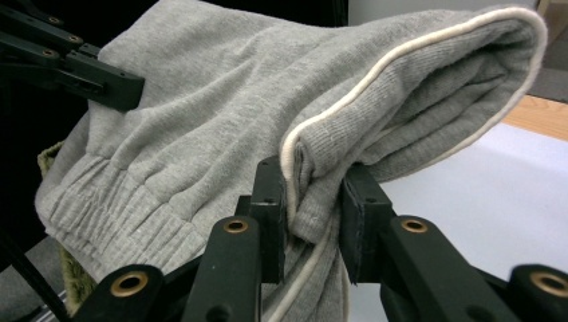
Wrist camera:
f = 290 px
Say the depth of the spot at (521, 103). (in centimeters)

Approx. 39.9 cm

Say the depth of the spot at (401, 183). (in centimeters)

Approx. 34.4 cm

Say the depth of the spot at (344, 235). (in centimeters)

Approx. 8.4 cm

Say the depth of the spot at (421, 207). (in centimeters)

Approx. 31.7 cm

